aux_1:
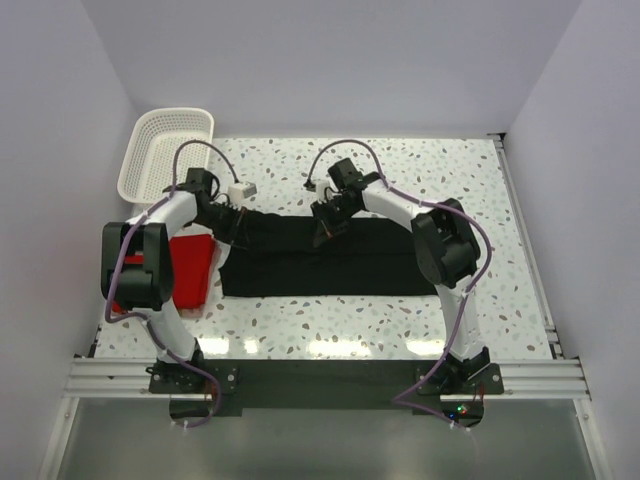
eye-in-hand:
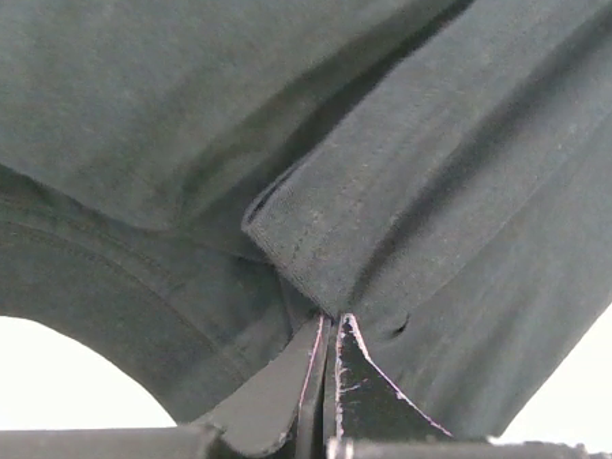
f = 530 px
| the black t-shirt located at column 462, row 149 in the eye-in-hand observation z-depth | 17.8cm. |
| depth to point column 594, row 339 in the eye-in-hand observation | 24.8cm. |
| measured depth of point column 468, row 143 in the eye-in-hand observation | 17.9cm. |
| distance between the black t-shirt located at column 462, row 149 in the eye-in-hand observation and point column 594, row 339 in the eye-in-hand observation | 13.9cm. |
